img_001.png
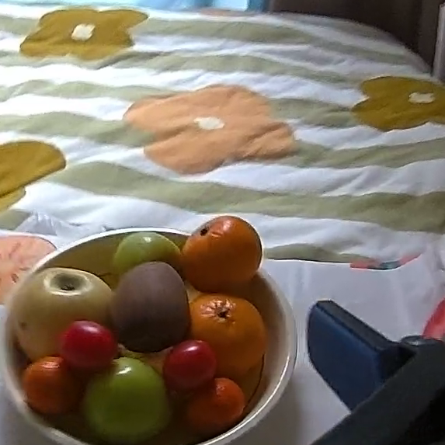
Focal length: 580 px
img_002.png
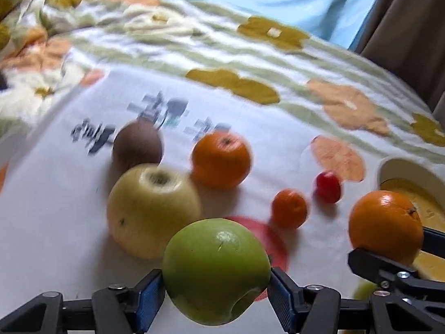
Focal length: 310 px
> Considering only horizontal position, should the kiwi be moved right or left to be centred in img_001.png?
right
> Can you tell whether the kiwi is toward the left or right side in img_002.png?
left
